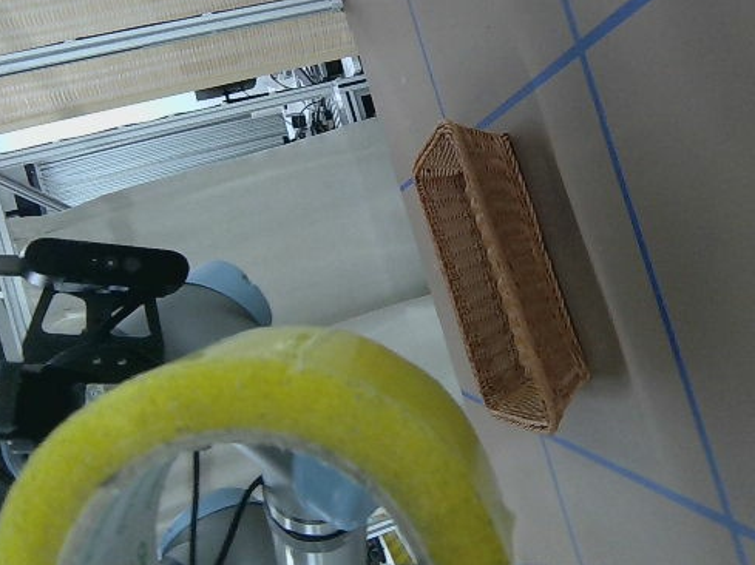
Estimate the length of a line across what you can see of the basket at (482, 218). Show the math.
True size ≈ 32.5 cm
Edges: (445, 122), (551, 431)
Size in pixels = √((551 - 445)² + (431 - 122)²) = 327 px
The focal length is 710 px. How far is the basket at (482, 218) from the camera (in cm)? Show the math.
Distance from the camera = focal length · true size / size in pixels = 710 · 32.5 / 327 = 70.6 cm
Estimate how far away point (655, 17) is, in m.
0.469
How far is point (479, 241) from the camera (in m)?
0.924
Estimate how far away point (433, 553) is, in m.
0.114
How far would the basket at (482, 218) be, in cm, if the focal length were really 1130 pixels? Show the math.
Distance from the camera = focal length · true size / size in pixels = 1130 · 32.5 / 327 = 112.3 cm
